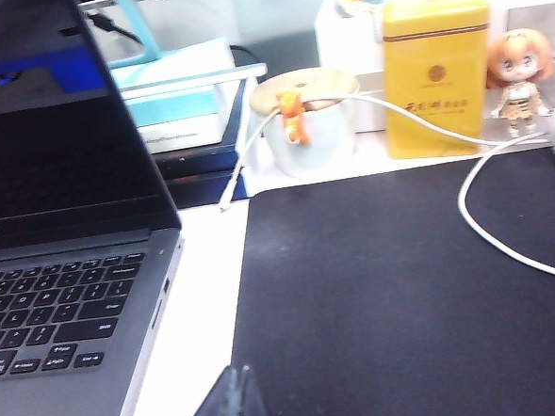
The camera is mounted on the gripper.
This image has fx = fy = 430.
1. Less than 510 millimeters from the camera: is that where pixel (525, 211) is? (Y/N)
Y
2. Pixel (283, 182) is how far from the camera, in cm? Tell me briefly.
Relative to the camera, pixel (283, 182) sits at a depth of 42.5 centimeters.
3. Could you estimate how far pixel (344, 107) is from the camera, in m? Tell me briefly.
Looking through the camera, pixel (344, 107) is about 0.383 meters away.
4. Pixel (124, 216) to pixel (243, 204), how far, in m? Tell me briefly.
The distance from pixel (124, 216) to pixel (243, 204) is 0.106 meters.
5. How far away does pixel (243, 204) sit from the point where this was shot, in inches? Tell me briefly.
From the lens, pixel (243, 204) is about 16.0 inches away.
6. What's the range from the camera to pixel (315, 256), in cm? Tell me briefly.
The camera sees pixel (315, 256) at a depth of 32.5 centimeters.
